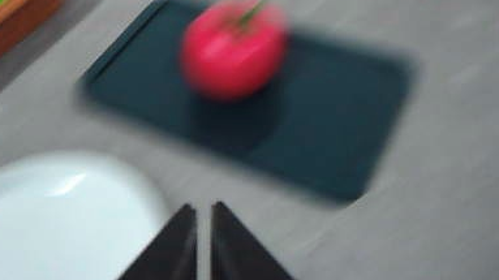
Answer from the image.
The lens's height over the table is 37.7cm.
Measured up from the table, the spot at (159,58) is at 0.0cm.
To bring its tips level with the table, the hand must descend 26.8cm.
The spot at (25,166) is 1.5cm above the table.
